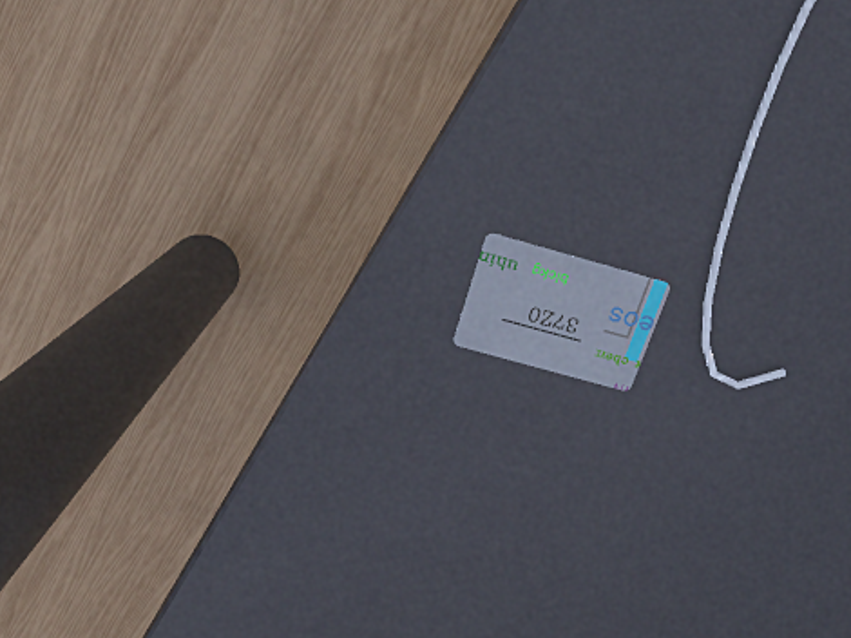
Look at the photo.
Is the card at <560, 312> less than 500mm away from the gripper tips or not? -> Yes.
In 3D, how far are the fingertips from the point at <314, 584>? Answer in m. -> 0.344m.
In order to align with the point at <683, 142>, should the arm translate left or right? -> Right.
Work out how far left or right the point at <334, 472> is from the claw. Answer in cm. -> 4.0cm to the left.
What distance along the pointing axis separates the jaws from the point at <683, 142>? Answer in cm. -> 28.0cm.
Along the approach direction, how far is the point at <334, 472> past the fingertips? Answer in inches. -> 10.8in.
